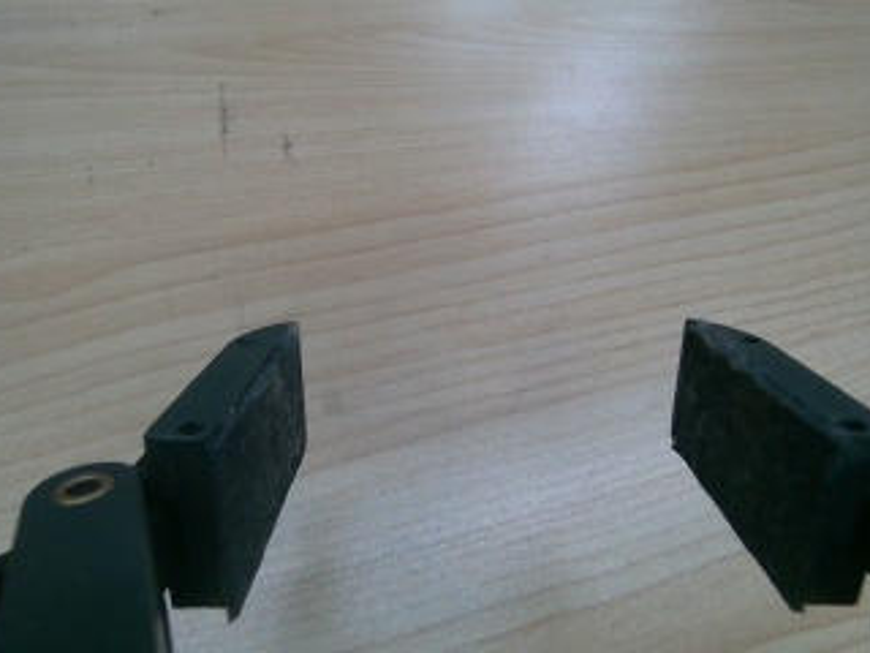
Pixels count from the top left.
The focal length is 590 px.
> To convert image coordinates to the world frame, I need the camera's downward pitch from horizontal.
~56 deg
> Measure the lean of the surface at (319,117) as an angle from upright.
~90 deg
